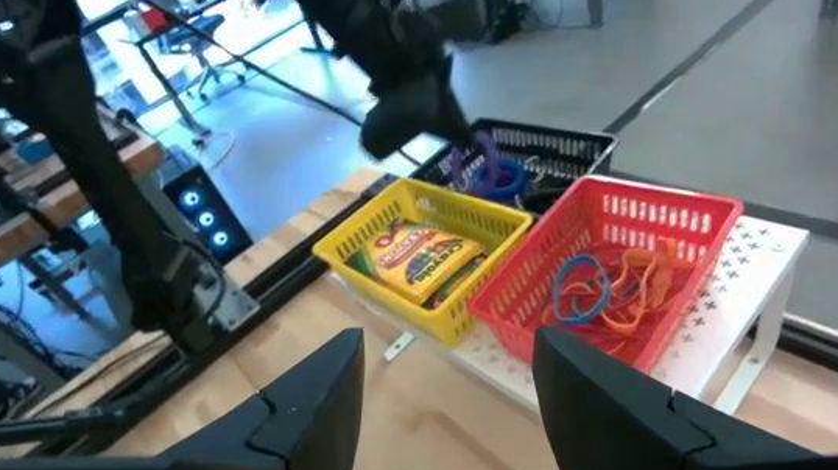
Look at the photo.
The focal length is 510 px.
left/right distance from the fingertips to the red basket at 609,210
13.7 cm right
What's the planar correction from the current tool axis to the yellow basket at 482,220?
4.5 cm right, 5.0 cm down
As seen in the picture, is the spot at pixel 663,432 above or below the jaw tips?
Below
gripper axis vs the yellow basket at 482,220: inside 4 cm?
No
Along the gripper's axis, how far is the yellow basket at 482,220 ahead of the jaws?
30.0 cm
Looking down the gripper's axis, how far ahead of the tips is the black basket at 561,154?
36.9 cm
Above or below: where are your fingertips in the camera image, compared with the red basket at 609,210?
Below
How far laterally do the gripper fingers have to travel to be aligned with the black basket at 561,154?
12.3 cm right
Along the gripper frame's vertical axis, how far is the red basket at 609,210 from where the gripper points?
3.6 cm down
